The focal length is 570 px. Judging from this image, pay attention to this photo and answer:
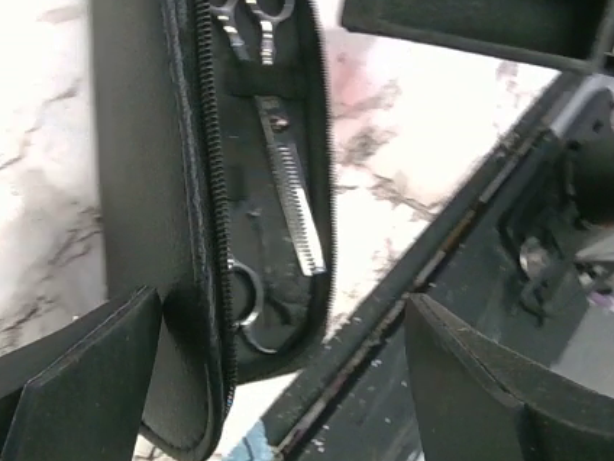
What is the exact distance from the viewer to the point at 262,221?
254 millimetres

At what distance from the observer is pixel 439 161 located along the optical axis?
1.122 ft

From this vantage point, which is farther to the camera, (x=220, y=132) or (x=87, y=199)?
(x=220, y=132)

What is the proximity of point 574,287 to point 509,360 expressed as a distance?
0.356 meters

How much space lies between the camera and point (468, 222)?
361 mm

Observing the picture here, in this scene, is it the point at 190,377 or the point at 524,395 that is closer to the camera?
the point at 524,395

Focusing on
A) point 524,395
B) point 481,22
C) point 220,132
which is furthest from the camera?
point 220,132

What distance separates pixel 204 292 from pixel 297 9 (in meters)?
0.186

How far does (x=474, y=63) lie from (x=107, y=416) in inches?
13.10

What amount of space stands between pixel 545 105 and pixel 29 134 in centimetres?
35.7

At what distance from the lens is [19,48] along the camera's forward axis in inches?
8.00

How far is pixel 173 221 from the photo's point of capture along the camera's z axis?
0.146 metres

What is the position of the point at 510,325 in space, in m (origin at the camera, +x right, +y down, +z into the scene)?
(0.133, 0.062, 0.370)

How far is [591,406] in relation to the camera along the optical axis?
7.7 centimetres

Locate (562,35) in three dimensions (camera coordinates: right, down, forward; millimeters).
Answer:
(78, -60, 174)

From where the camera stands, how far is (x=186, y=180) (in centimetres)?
13.6

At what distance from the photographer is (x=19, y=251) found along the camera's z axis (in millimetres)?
198

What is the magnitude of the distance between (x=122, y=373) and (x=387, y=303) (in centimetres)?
21.4

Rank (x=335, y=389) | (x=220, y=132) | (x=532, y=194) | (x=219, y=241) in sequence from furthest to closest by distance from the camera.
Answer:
(x=532, y=194)
(x=335, y=389)
(x=220, y=132)
(x=219, y=241)

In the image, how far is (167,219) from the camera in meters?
0.151

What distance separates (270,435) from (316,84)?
0.563ft

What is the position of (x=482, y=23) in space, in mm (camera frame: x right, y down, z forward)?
(55, -64, 177)

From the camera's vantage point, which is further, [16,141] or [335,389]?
[335,389]
